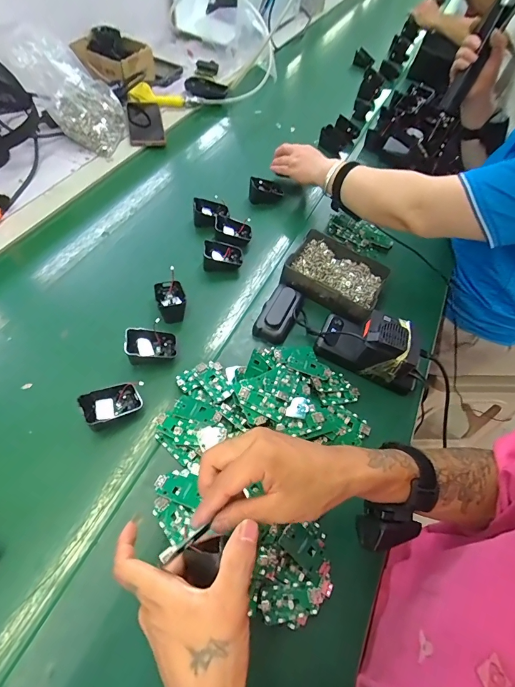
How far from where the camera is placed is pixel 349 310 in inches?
23.10

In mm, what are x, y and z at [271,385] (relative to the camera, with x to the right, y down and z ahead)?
(19, 56, 488)

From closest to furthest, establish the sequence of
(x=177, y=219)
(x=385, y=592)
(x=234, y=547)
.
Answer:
(x=234, y=547) → (x=385, y=592) → (x=177, y=219)

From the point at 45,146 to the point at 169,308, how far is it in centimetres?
51.9

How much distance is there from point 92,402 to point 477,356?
772mm

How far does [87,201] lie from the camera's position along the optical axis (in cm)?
73.7

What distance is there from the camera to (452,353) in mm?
806

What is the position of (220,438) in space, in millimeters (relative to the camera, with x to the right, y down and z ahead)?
(-45, 115, 439)

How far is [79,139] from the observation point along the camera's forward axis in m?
0.747

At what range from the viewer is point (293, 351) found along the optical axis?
536mm

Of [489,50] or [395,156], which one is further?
[395,156]

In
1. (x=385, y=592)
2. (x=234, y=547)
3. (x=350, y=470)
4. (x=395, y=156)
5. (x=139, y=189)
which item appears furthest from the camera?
(x=395, y=156)

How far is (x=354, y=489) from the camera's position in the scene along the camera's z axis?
30.1 centimetres

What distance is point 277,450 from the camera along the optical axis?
0.284 m

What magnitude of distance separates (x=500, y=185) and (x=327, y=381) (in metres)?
0.382

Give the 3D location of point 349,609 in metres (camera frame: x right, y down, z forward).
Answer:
(0.124, 0.357, 0.487)

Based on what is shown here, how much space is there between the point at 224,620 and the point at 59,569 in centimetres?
23.3

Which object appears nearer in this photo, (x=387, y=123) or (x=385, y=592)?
(x=385, y=592)

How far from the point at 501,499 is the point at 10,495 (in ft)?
1.739

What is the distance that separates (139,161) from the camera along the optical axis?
2.685 ft

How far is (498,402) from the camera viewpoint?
0.957 meters

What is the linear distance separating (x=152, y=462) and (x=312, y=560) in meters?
0.214

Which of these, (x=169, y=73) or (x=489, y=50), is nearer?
(x=489, y=50)
